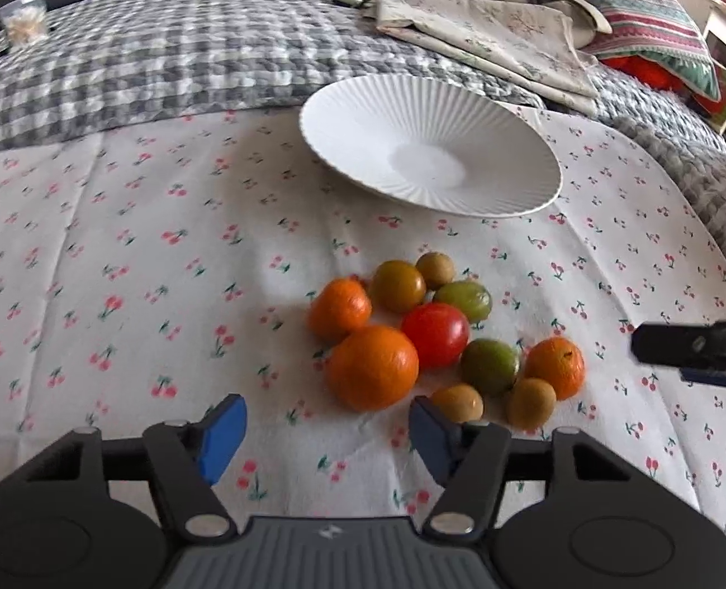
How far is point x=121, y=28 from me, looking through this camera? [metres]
It's 0.356 m away.
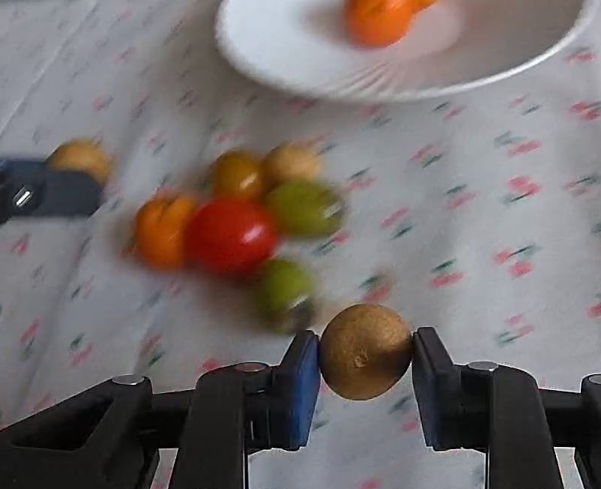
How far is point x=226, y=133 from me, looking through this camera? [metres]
It's 0.307 m away.
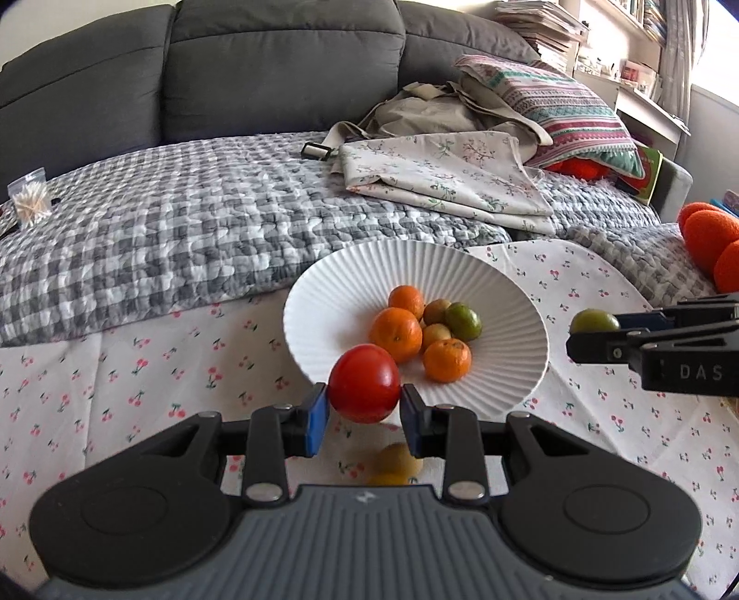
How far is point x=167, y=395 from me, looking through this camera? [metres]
It's 0.235 m away.
